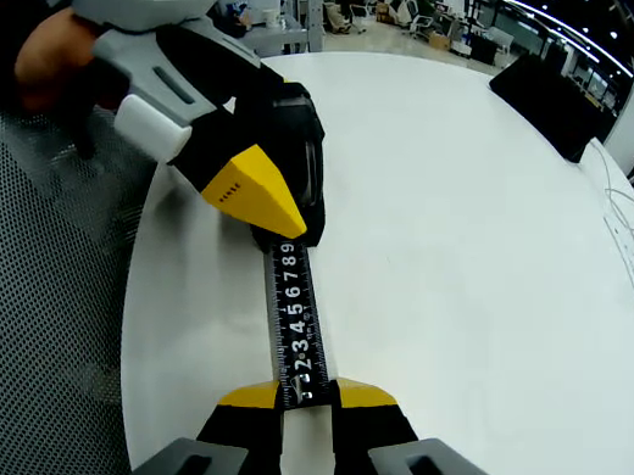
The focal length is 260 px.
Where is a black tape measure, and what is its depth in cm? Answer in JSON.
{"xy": [299, 356], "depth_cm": 12.3}
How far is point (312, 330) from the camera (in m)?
0.132
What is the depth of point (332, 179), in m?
0.198
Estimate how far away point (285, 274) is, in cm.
14.9
